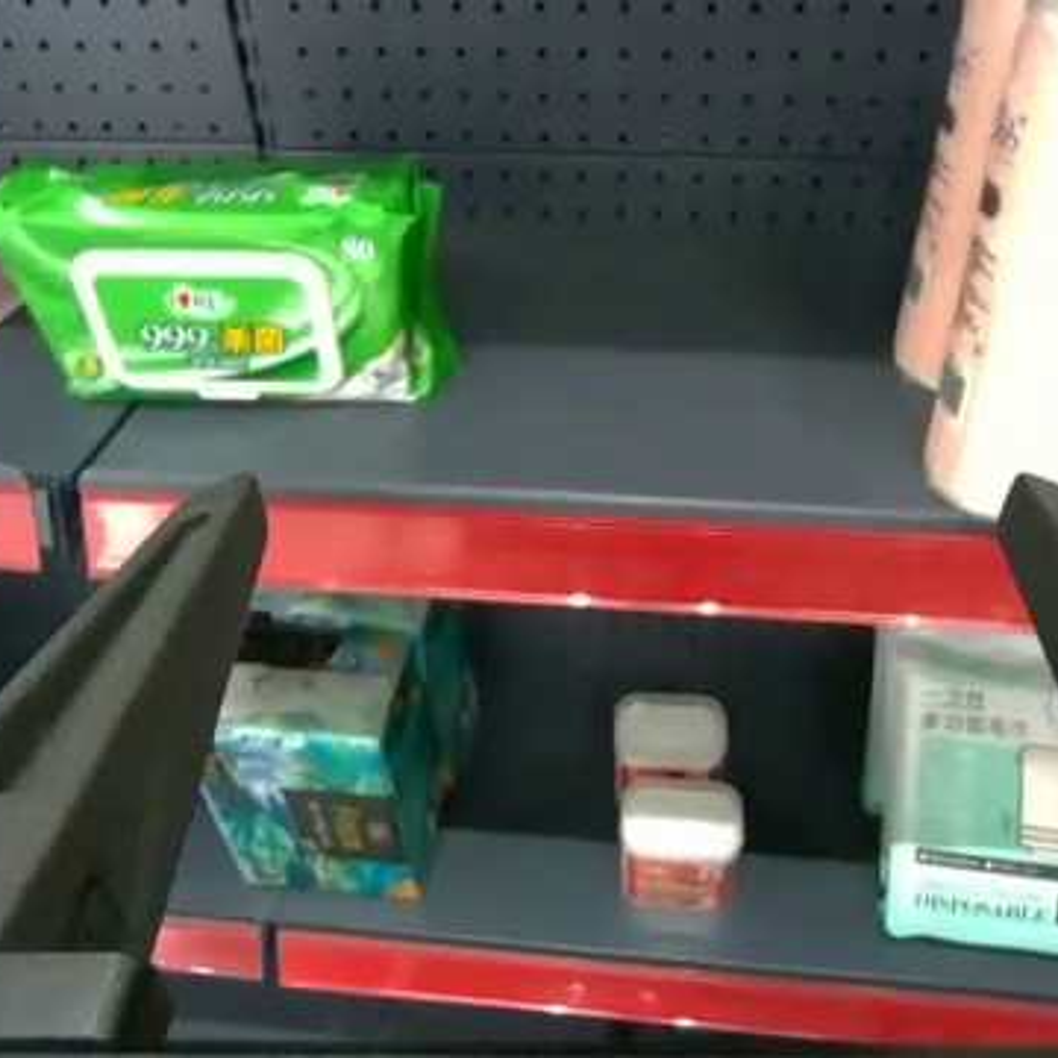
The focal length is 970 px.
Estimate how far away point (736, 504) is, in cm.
40.7
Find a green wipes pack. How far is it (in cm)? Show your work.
Position in the image: (224, 280)
Opposite edges: (17, 286), (431, 280)
Size in the image = √((431 − 17)² + (286 − 280)²) = 414 px
Real size ≈ 18.9 cm
Distance = focal length × real size ÷ size in the image = 970 × 18.9 ÷ 414 = 44.3 cm
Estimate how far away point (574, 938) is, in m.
0.67
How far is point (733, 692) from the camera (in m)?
0.83
